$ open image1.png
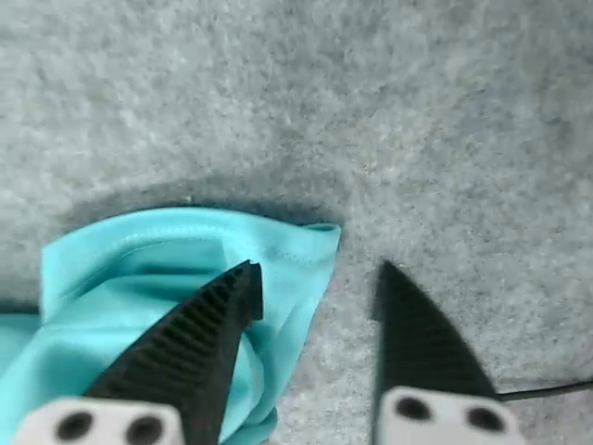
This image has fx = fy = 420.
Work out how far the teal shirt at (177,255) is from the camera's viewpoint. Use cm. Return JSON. {"result_cm": 14.7}
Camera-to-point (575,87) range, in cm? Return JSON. {"result_cm": 12.0}
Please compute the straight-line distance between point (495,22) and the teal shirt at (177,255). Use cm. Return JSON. {"result_cm": 11.9}
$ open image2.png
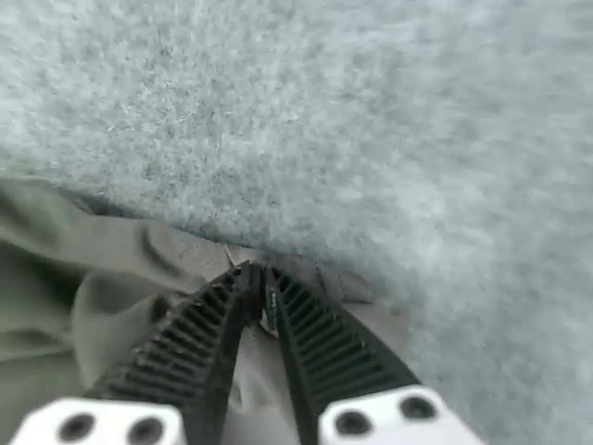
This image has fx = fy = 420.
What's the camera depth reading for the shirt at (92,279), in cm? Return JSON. {"result_cm": 15.6}
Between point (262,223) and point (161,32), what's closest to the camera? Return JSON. {"result": "point (161,32)"}
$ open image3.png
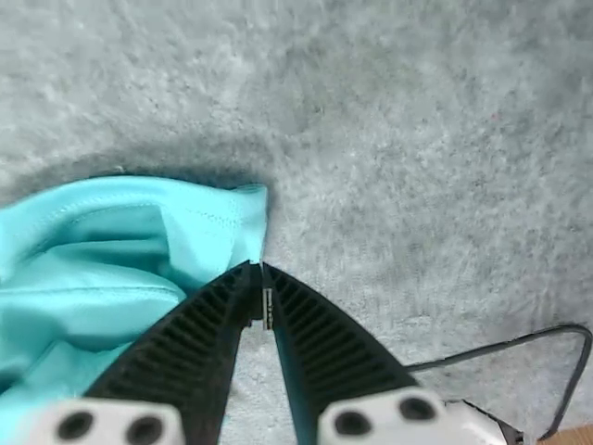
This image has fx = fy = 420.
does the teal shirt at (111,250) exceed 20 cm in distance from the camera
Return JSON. {"result": false}
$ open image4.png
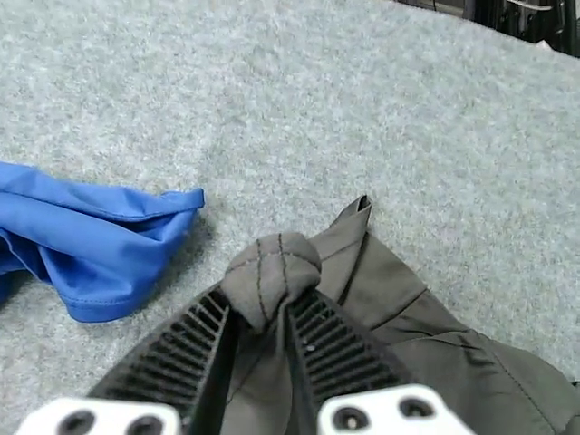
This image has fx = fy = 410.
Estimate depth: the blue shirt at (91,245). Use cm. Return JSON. {"result_cm": 24.1}
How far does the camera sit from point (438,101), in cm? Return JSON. {"result_cm": 35.0}
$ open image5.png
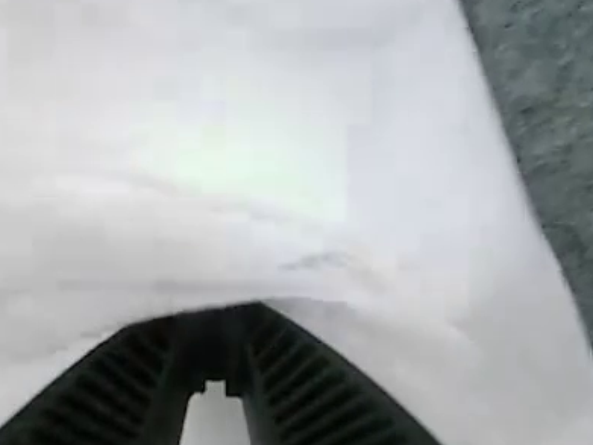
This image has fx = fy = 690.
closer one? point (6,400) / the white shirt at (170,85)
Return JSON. {"result": "white shirt at (170,85)"}
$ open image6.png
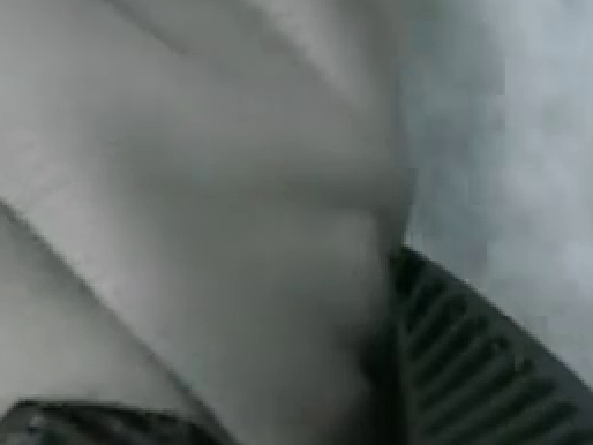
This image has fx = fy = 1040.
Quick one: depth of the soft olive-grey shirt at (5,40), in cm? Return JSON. {"result_cm": 9.9}
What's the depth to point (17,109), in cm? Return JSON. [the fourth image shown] {"result_cm": 32.8}
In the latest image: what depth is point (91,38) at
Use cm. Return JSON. {"result_cm": 10.2}
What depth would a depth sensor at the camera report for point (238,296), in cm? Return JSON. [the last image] {"result_cm": 10.9}
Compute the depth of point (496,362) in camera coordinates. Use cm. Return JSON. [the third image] {"result_cm": 23.1}
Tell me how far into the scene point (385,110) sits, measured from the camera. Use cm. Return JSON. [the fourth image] {"result_cm": 34.5}
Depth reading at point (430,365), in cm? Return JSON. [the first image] {"result_cm": 8.8}
